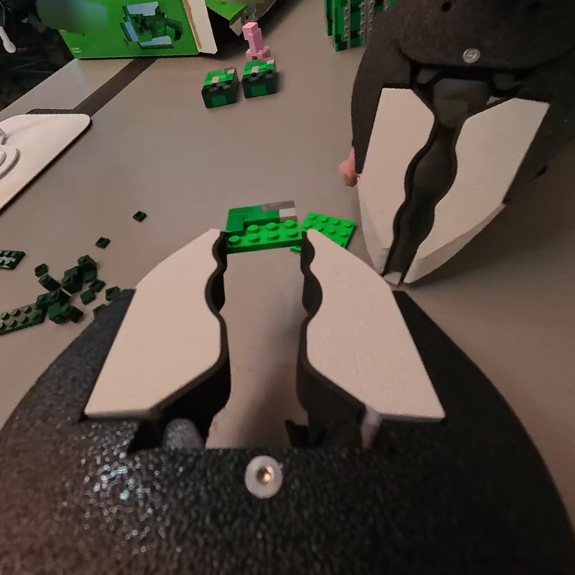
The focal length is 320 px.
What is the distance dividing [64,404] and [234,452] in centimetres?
3.6

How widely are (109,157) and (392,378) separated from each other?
1.099ft

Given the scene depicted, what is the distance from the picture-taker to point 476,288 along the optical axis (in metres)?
0.174

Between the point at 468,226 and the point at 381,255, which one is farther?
the point at 381,255

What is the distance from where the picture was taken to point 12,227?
25.8cm

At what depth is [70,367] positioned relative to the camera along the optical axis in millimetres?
68

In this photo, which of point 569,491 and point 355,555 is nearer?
point 355,555

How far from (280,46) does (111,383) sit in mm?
442

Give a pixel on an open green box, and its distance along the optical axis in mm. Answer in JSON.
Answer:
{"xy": [136, 21], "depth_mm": 376}

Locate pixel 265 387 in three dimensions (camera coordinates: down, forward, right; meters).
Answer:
(0.048, 0.162, -0.012)

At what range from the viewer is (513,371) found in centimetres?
15.3

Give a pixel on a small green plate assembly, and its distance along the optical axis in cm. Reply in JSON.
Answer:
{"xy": [263, 230], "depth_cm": 13.8}

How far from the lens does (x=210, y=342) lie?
0.077 meters

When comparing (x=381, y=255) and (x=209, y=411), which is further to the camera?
(x=381, y=255)

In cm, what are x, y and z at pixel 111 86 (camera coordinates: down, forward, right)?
(-27.3, 38.5, -24.1)

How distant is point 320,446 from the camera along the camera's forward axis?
5.79 inches

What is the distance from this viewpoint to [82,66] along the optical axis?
0.449 m

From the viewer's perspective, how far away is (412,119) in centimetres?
14.6

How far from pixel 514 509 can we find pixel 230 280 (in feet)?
0.533
